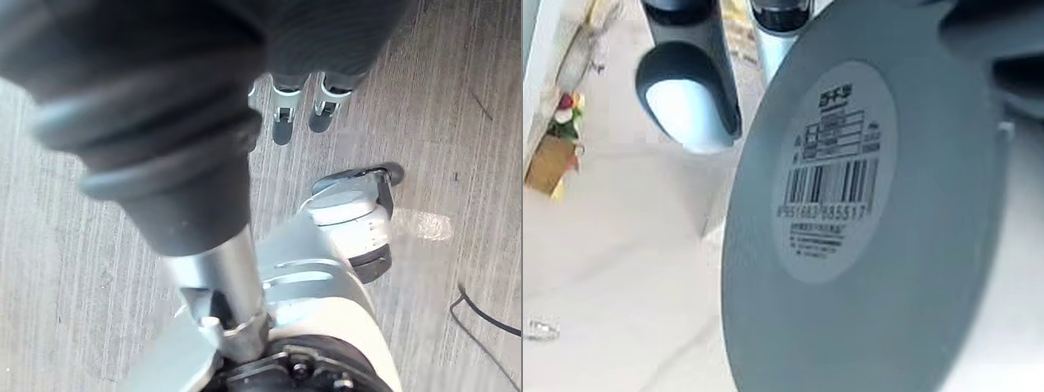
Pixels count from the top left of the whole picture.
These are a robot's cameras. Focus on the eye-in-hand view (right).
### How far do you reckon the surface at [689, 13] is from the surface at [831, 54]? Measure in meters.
Going straight from the surface at [689, 13] to the surface at [831, 54] covers 0.032m.

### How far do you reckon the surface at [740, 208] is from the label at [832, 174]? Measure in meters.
Going straight from the surface at [740, 208] to the label at [832, 174] covers 0.036m.

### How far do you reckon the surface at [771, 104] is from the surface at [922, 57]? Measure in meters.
Going straight from the surface at [771, 104] to the surface at [922, 57] covers 0.051m.

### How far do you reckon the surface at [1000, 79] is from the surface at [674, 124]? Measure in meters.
Going straight from the surface at [1000, 79] to the surface at [674, 124] covers 0.085m.

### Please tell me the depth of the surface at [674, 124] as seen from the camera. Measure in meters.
The distance from the camera to the surface at [674, 124] is 0.123m.

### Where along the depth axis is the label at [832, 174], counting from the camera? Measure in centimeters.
The z-distance from the camera to the label at [832, 174] is 9.0cm.

